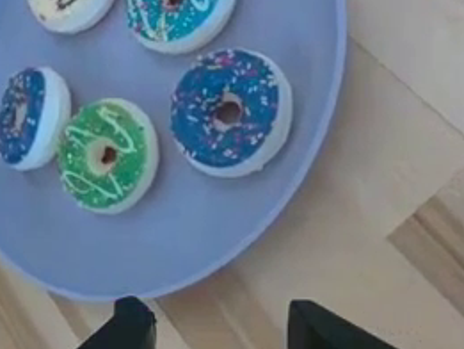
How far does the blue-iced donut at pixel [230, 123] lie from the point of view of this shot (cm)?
Approx. 22.4 centimetres.
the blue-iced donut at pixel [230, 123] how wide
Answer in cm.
Approx. 4.7 centimetres.
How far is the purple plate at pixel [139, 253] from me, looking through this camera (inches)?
Approx. 9.5 inches.
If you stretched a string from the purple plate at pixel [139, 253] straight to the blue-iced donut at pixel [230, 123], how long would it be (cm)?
Approx. 6.5 centimetres.
